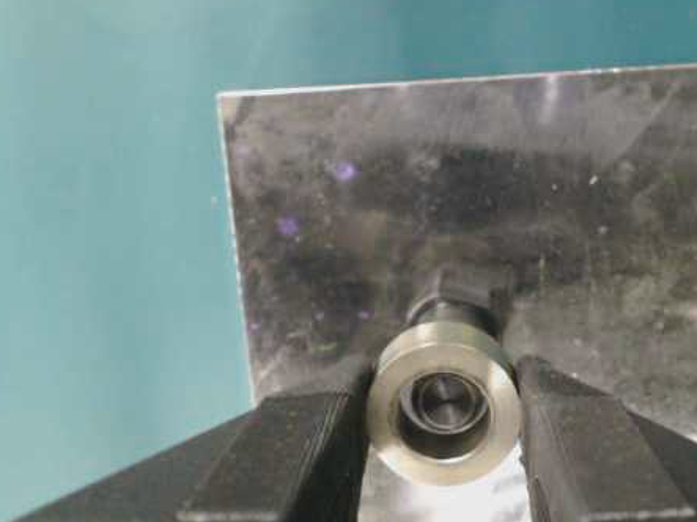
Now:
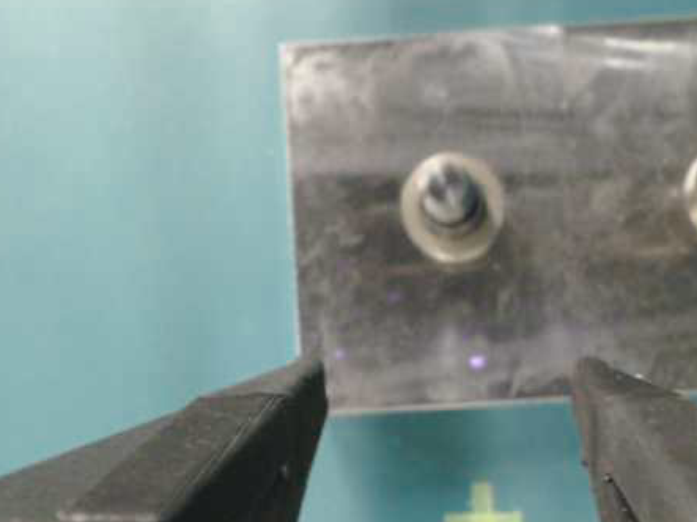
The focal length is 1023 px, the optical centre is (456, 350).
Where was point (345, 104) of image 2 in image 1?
[307, 174]
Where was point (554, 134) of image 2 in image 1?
[579, 216]
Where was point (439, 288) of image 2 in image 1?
hidden
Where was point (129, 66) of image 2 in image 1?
[24, 87]
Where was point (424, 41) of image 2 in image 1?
[409, 91]
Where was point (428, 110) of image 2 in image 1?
[416, 184]
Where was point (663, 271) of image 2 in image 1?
out of view
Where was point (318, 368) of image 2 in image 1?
on the gripper
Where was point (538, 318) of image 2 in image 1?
hidden
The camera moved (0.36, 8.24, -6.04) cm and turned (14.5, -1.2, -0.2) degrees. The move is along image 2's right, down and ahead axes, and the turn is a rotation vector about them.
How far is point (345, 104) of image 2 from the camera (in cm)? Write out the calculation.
Match in image 1: (307, 174)
Lens distortion: small
Corrected for the turn = (307, 174) rotated by (-14.5, 1.2, 0.2) degrees = (331, 434)
Parallax in y = 434 - 104 = 330 px
Pixels from centre = 434 - 350 = 84 px
Depth = (focal length * move down - pixels from centre * move ahead) / parallax = (1023 * 8.24 - 84 * (-6.04)) / 330 = (8429.52 - (-507.36)) / 330 = 8936.88 / 330 = 27.1 cm
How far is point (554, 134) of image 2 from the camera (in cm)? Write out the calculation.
Match in image 1: (579, 216)
Lens distortion: small
Corrected for the turn = (579, 216) rotated by (-14.5, 1.2, 0.2) degrees = (601, 477)
Parallax in y = 477 - 134 = 343 px
Pixels from centre = 477 - 350 = 127 px
Depth = (focal length * move down - pixels from centre * move ahead) / parallax = (1023 * 8.24 - 127 * (-6.04)) / 343 = (8429.52 - (-767.08)) / 343 = 9196.6 / 343 = 26.8 cm
